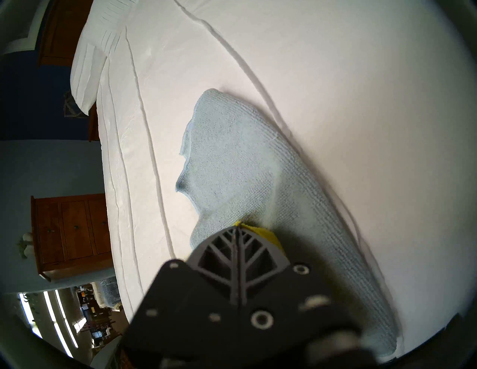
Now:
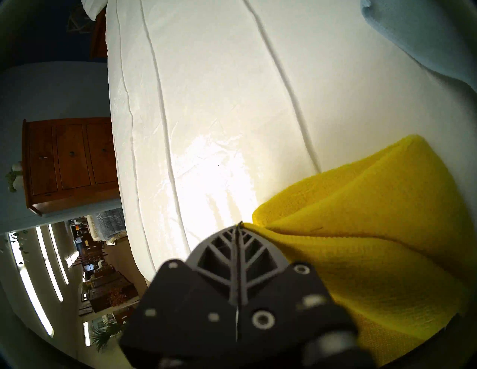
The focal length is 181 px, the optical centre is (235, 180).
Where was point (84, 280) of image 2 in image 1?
[93, 347]
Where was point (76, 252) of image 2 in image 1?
[83, 319]
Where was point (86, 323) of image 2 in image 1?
out of view
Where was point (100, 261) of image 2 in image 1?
[108, 328]
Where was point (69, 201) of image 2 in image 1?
[74, 270]
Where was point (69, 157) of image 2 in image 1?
[74, 231]
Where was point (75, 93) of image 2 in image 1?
[77, 171]
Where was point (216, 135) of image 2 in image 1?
[148, 238]
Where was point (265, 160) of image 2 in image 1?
[162, 256]
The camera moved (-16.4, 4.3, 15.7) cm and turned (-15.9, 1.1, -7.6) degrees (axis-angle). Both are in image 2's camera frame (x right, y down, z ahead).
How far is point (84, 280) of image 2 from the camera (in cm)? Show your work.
Same point in image 1: (93, 347)
Lens distortion: too large to triangulate
Depth ≈ 438.5 cm
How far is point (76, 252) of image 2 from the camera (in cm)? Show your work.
Same point in image 1: (83, 319)
Lens distortion: too large to triangulate
Depth ≈ 422.0 cm
